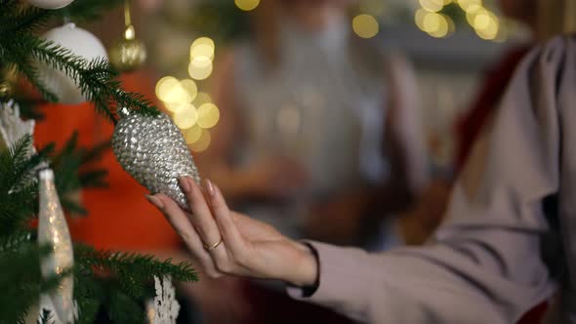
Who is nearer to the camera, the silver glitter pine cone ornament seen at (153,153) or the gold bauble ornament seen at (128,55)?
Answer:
The silver glitter pine cone ornament
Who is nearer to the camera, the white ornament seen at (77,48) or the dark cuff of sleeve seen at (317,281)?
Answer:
The white ornament
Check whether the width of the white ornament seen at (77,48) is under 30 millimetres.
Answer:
No
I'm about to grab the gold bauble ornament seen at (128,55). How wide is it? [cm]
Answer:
4.7 centimetres
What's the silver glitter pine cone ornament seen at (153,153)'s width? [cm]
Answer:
7.2 centimetres
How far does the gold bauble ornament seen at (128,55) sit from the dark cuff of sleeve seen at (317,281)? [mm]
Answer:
391 millimetres
